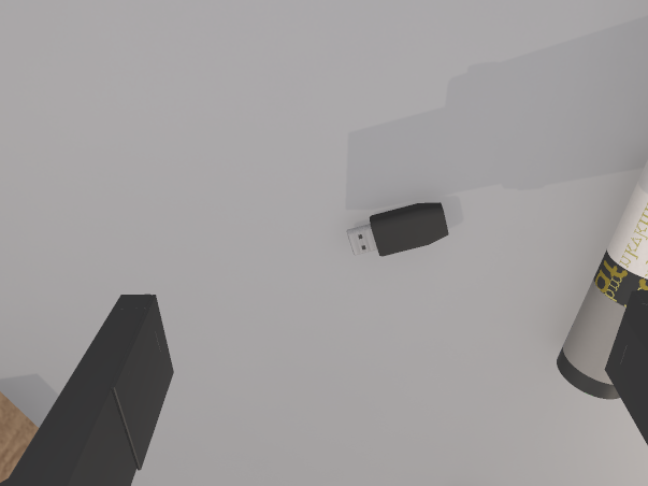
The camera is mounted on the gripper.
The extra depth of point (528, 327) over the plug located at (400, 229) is 2.5 centimetres.
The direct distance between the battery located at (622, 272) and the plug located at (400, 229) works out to 5.9 centimetres.
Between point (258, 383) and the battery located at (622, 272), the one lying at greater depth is point (258, 383).
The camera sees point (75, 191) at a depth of 15.1 centimetres.
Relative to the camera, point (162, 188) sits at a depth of 15.0 centimetres.
